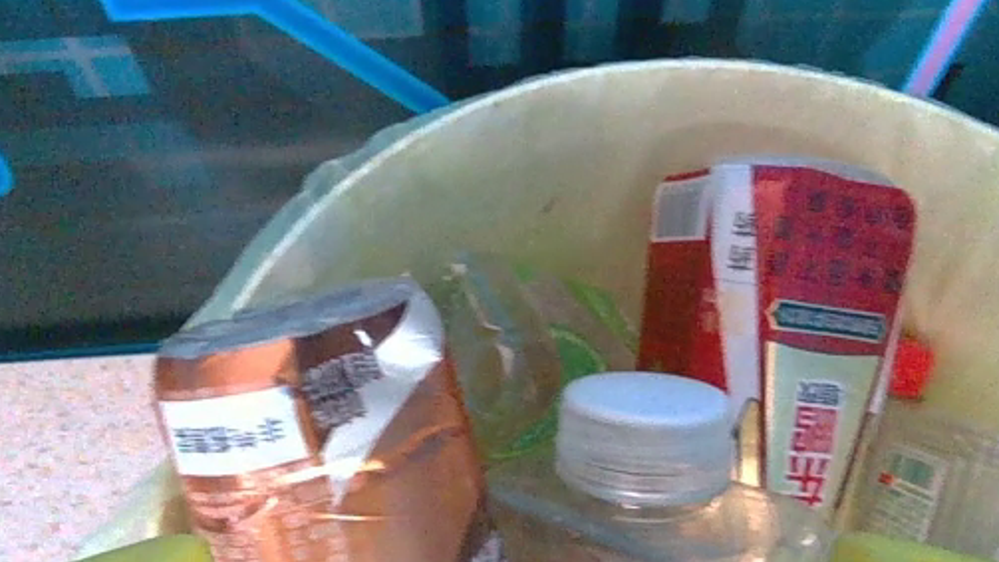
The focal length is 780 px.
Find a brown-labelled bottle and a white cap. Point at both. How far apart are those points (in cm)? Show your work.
Brown-labelled bottle: pixel (346, 535), depth ≈ 13.9 cm
White cap: pixel (648, 425), depth ≈ 16.4 cm
Difference across the image ≈ 6.1 cm
Depth difference = 16.4 − 13.9 = 2.5 cm
Distance = √(difference across the image² + depth difference²) = √(6.1² + 2.5²) = 6.6 cm
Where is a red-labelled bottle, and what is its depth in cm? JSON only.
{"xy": [803, 336], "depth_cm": 20.0}
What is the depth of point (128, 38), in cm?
33.4
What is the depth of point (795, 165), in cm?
20.3
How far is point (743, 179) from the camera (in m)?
0.203
